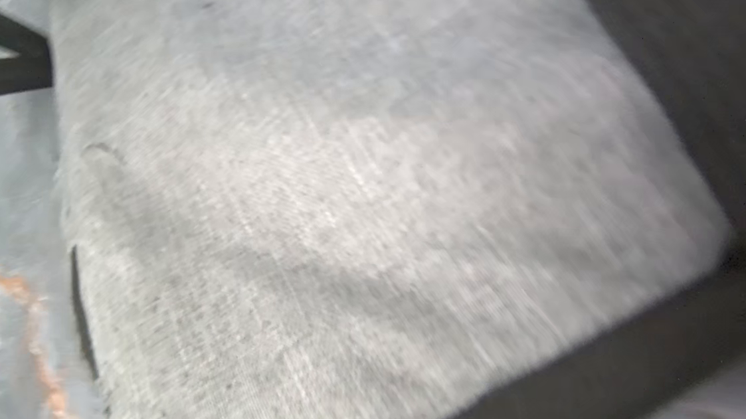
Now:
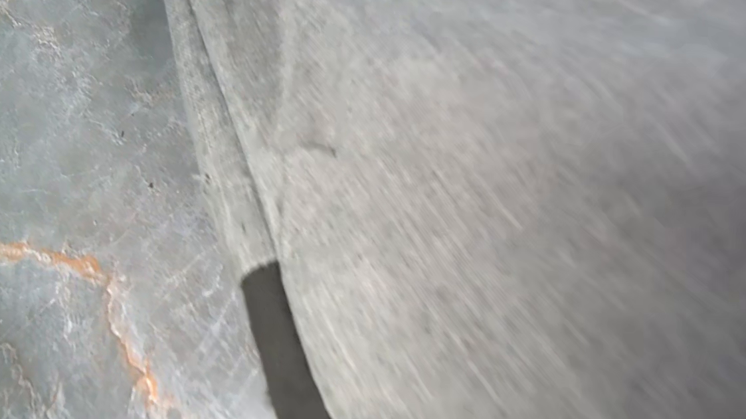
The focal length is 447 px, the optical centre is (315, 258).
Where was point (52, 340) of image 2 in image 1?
out of view
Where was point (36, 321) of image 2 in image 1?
out of view
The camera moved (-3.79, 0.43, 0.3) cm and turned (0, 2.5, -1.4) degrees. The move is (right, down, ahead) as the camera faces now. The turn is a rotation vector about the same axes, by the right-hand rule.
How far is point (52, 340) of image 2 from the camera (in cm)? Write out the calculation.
Match in image 1: out of view, so can't triangulate
Estimated depth ≈ 15.1 cm
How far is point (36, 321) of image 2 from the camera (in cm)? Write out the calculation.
Match in image 1: out of view, so can't triangulate
Estimated depth ≈ 15.6 cm
